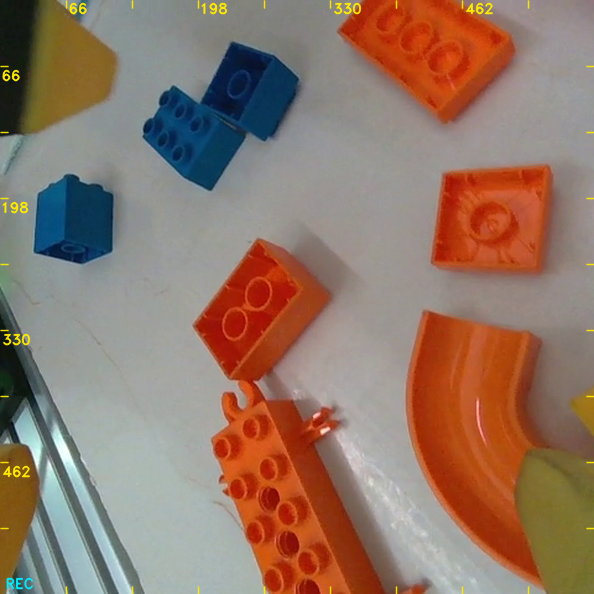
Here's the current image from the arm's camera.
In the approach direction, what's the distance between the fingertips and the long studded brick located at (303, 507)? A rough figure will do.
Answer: 0.05 meters
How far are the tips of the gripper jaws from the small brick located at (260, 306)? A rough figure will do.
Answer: 0.10 meters
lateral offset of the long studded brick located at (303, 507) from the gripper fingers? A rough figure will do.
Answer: 0.01 meters right
